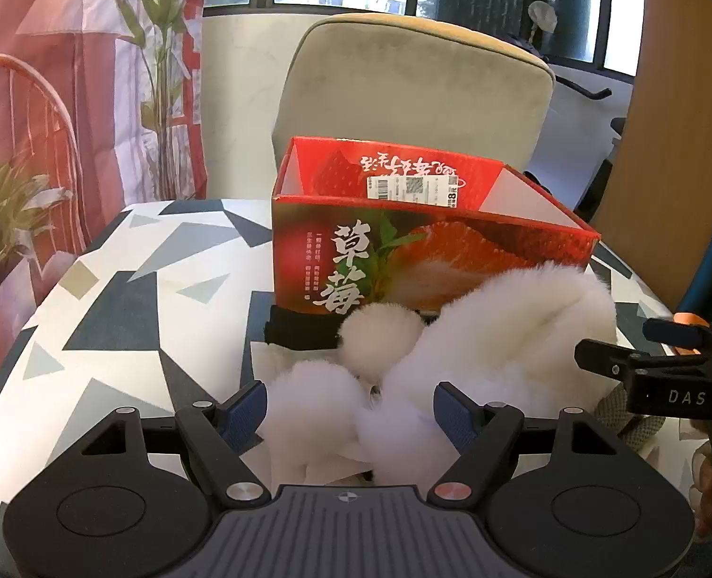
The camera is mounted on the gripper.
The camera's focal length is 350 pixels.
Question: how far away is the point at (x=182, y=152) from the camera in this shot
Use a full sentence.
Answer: The distance from the camera to the point at (x=182, y=152) comes out to 27.5 inches.

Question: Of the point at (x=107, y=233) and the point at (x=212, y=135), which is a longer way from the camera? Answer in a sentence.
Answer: Seen from the camera, of the point at (x=107, y=233) and the point at (x=212, y=135) the further one is the point at (x=212, y=135).

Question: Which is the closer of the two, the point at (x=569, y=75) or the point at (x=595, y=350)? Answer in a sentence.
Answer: Looking at the point at (x=569, y=75) and the point at (x=595, y=350), the camera sits closer to the point at (x=595, y=350).

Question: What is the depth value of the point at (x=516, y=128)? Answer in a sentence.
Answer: The camera sees the point at (x=516, y=128) at a depth of 19.9 inches.

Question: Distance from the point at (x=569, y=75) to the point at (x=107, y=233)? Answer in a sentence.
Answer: A string stretched from the point at (x=107, y=233) to the point at (x=569, y=75) would measure 72.3 inches.

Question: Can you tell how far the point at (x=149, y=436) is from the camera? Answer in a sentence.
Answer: Measured from the camera, the point at (x=149, y=436) is 3.2 inches away.

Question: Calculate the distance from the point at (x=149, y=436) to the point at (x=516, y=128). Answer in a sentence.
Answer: The straight-line distance between the point at (x=149, y=436) and the point at (x=516, y=128) is 24.4 inches.

